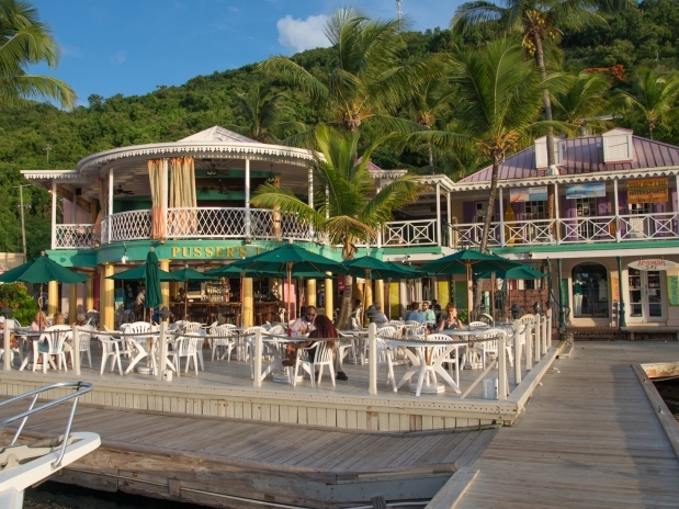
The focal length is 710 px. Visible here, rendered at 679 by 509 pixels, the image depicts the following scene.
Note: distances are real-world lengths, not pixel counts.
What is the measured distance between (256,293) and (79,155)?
24501 millimetres

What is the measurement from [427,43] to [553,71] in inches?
900

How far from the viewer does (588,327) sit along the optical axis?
2448 centimetres

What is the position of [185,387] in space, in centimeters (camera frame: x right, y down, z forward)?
(-226, 196, 1037)

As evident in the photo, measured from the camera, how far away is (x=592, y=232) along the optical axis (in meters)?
24.6

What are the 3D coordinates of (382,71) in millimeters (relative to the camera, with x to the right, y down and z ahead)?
(1382, -5925, 22992)

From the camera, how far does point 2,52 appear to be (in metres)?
19.8

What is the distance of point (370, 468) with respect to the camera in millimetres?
7224

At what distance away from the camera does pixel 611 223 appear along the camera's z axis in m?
24.6

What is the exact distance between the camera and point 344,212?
15873mm

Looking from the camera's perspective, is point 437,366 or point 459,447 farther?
point 437,366

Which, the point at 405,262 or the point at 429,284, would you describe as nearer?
the point at 405,262

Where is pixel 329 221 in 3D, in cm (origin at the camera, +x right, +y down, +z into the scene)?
(-22, -73, 1548)

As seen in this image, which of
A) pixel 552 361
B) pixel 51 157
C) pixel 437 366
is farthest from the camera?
pixel 51 157

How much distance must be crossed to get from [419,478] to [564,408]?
151 inches

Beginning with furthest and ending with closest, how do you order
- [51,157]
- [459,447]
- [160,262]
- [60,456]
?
[51,157] → [160,262] → [459,447] → [60,456]

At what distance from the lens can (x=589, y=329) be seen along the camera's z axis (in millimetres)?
23809

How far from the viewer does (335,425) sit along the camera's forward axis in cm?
942

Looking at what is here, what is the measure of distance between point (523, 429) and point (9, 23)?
18.8 m

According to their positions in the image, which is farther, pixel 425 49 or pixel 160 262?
pixel 425 49

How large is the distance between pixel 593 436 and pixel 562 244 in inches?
660

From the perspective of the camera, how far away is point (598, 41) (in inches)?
1936

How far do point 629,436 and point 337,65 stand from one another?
690 inches
